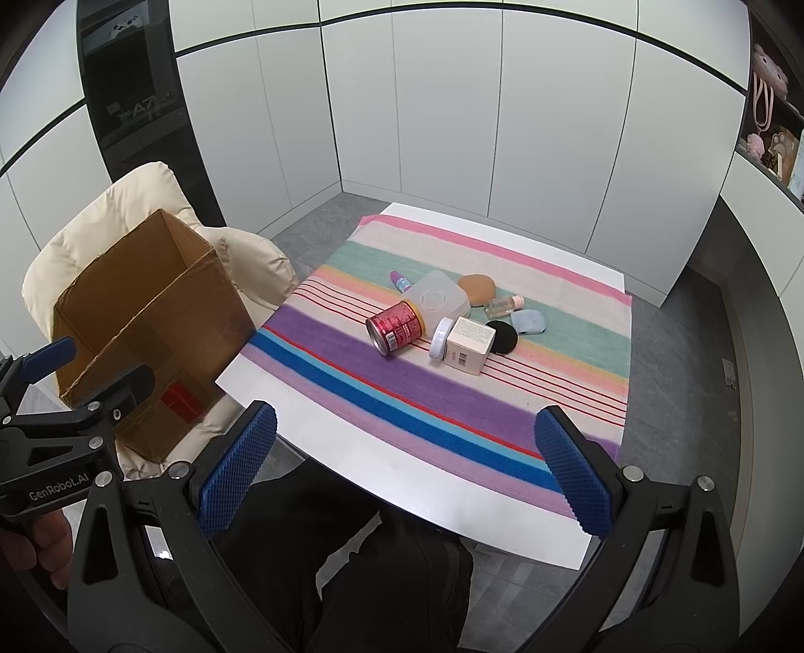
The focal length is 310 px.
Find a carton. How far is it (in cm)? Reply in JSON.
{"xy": [468, 346], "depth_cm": 36.3}
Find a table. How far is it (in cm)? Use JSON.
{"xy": [351, 452], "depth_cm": 33.3}
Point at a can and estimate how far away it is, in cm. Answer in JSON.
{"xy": [395, 327], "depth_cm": 39.0}
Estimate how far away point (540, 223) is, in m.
1.182
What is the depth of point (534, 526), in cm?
25.9
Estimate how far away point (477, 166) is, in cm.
117.0
